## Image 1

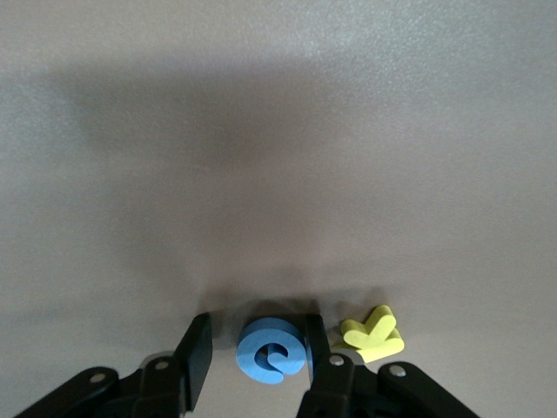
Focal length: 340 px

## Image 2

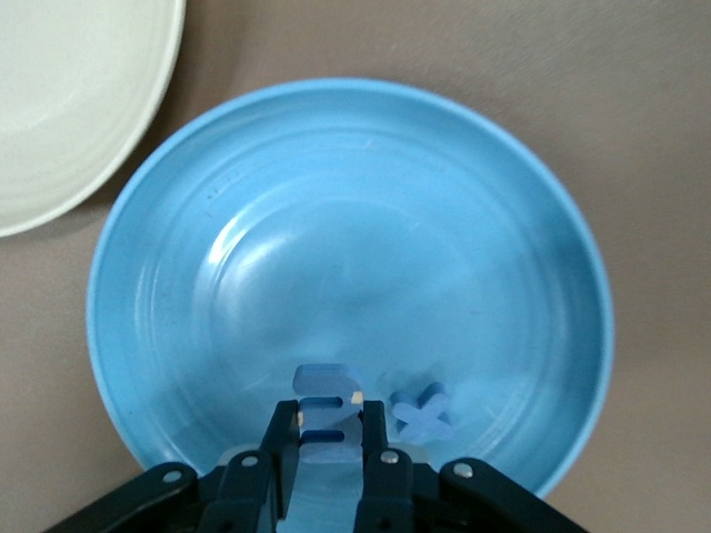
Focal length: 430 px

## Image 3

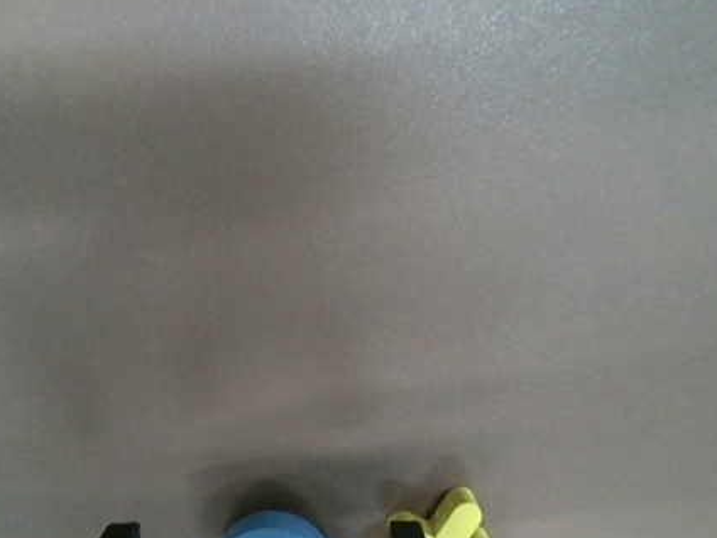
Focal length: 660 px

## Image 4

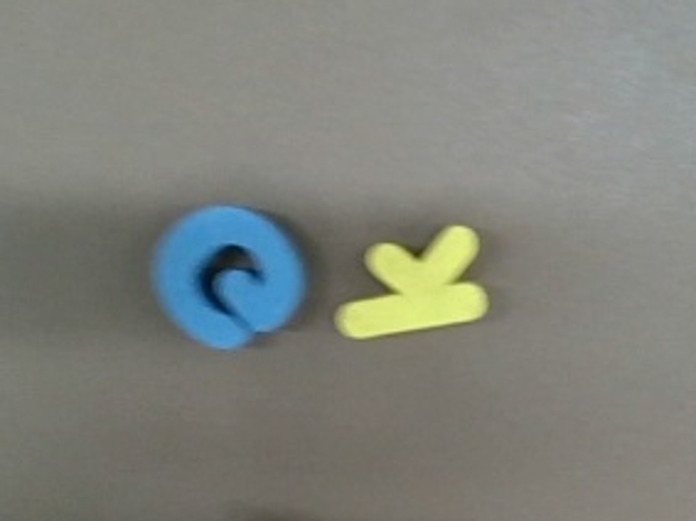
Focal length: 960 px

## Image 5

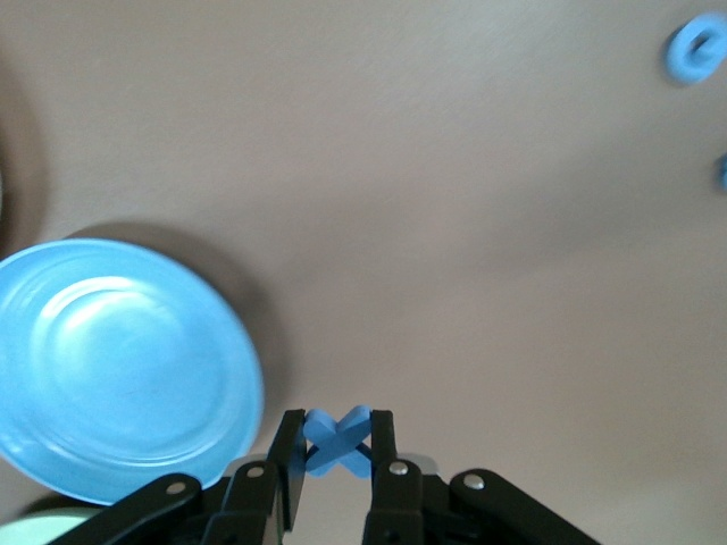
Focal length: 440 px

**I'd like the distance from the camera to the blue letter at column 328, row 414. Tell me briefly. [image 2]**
The depth is 14.6cm.

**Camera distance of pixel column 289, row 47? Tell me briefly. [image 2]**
About 16.4cm from the camera.

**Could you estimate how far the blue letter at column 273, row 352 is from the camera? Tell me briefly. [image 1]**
Around 15.1cm.

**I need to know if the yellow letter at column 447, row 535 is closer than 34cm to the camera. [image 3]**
yes

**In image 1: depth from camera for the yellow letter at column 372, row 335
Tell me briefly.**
About 14.7cm.

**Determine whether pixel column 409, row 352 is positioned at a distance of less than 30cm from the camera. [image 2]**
yes

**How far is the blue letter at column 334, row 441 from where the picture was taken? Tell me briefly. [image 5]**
Roughly 14.7cm from the viewpoint.

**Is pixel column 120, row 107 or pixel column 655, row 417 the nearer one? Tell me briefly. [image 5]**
It looks like pixel column 120, row 107 is nearer.

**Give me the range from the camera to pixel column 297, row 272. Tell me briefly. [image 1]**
Estimated at 14.3cm.

